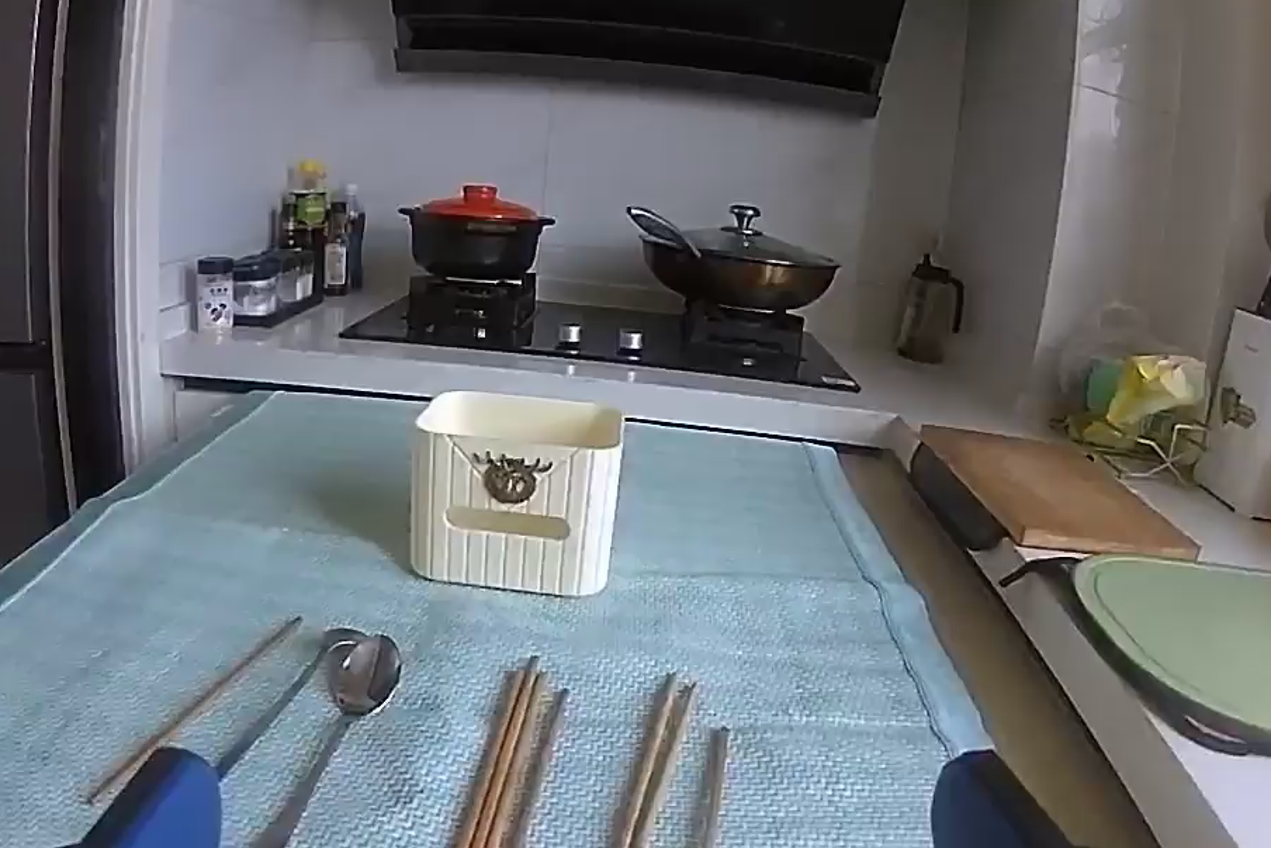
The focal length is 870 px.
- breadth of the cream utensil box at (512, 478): 0.16 metres
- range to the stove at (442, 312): 1.33 metres
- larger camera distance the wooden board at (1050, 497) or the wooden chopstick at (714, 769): The wooden board
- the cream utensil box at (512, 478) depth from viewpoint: 0.66 metres
